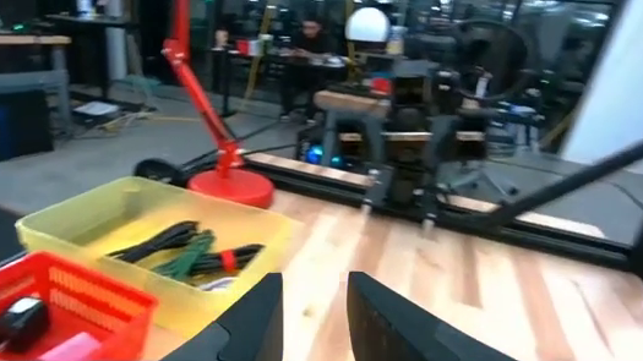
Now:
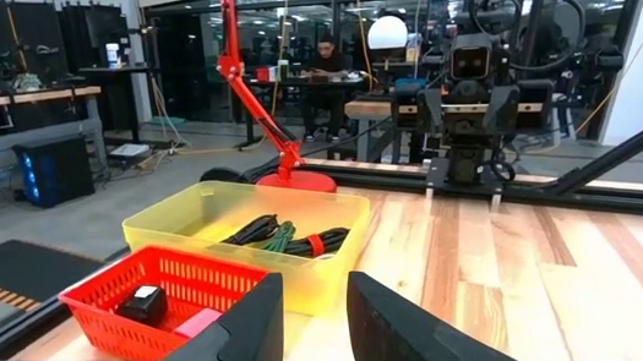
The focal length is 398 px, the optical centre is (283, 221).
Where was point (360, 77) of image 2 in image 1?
[342, 63]
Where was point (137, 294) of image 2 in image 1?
[13, 308]
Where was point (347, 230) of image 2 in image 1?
[262, 248]
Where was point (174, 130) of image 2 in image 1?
[146, 92]
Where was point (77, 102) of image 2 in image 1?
[42, 50]
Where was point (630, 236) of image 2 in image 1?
[540, 280]
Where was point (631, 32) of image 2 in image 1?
[603, 55]
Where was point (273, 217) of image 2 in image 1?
[194, 224]
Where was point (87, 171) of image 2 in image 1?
[46, 127]
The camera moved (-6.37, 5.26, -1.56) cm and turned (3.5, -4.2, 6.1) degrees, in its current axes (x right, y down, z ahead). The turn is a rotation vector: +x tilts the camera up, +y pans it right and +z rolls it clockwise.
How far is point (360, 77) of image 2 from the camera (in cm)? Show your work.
Match in image 1: (342, 63)
Lens distortion: small
With the camera's turn undone = (342, 63) rotated by (-3.5, 4.2, -6.1) degrees = (355, 82)
Disparity in x = 355 − 360 = -5 px, too small to triangulate
Estimated depth ≈ 358.7 cm
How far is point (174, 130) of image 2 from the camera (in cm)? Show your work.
Match in image 1: (146, 92)
Lens distortion: small
With the camera's turn undone = (146, 92) rotated by (-3.5, 4.2, -6.1) degrees = (169, 134)
Disparity in x = 169 − 174 = -5 px, too small to triangulate
Estimated depth ≈ 535.9 cm
